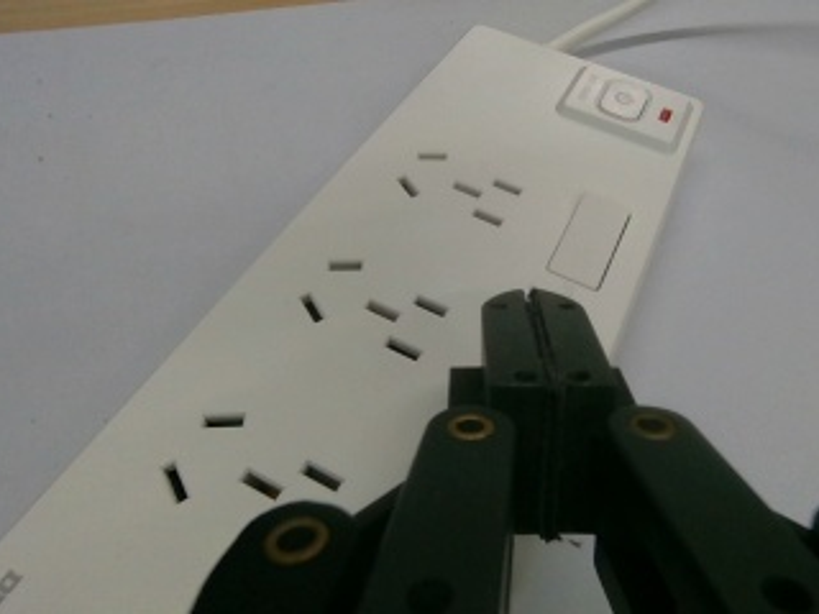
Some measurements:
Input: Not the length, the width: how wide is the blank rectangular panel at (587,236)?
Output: About 0.5 inches across.
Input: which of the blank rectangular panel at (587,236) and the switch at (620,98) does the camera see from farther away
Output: The switch, I'd say.
